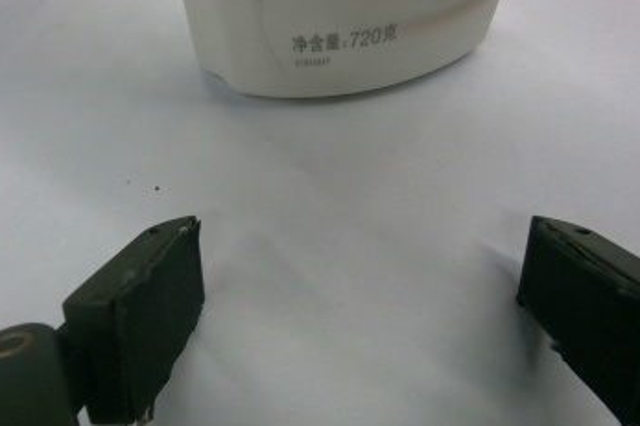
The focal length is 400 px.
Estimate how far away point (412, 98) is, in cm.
13.1
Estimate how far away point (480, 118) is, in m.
0.127
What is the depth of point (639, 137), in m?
0.123
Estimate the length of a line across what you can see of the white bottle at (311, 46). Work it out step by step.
Real span ≈ 8.9 cm
Edges: (196, 46), (474, 46)
Span in the image = 474 − 196 = 278 px
